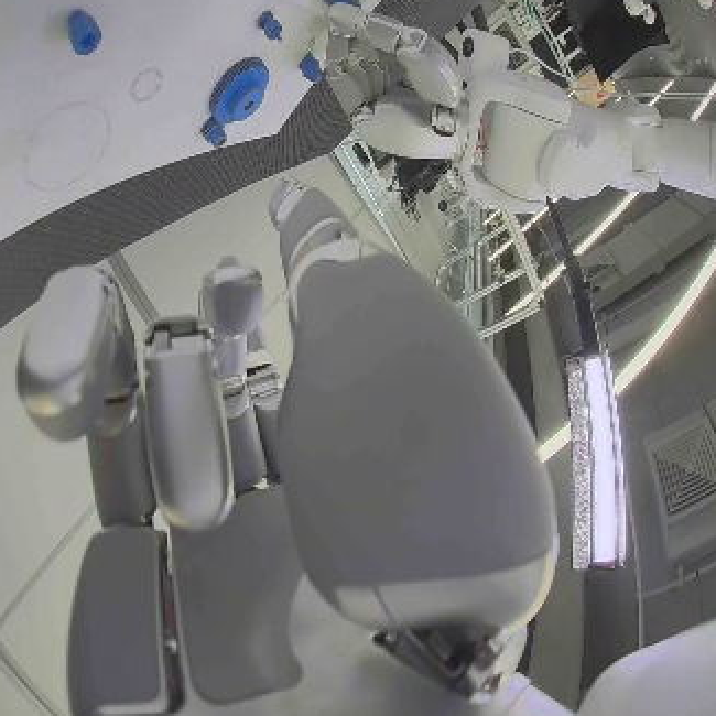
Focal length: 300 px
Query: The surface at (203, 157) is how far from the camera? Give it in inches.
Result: 11.0 inches
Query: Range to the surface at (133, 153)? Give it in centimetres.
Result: 17.2 centimetres
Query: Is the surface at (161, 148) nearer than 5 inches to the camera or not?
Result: no
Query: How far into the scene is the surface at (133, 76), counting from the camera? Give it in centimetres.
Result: 11.4 centimetres
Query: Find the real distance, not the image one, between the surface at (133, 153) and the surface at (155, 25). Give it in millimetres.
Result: 104 millimetres
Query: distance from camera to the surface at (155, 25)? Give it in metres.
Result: 0.097 metres
